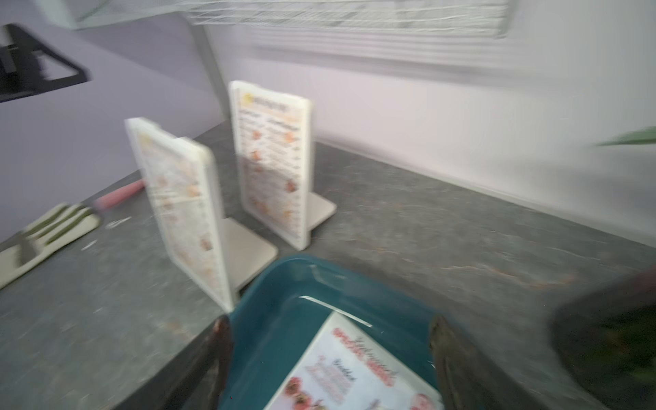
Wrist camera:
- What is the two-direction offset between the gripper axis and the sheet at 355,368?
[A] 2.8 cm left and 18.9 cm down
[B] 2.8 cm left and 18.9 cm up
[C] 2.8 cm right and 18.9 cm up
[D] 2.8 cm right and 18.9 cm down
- [D]
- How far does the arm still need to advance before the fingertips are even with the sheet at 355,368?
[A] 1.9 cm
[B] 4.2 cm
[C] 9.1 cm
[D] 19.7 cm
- [C]
